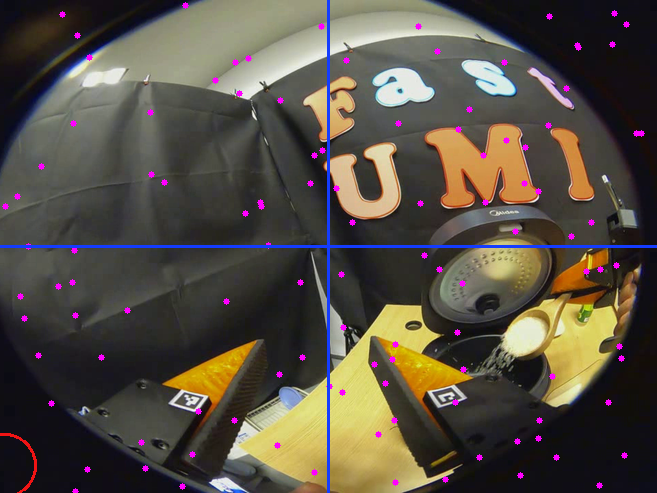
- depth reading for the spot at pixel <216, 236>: 66.4 cm
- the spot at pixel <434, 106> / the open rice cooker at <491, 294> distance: 73.0 cm
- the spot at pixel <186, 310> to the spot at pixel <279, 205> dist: 67.6 cm
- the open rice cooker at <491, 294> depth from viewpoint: 27.3 cm
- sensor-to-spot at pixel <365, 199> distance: 87.4 cm
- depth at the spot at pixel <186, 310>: 51.2 cm
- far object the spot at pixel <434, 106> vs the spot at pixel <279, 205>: the spot at pixel <279, 205>
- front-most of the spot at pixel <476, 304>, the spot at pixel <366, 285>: the spot at pixel <476, 304>
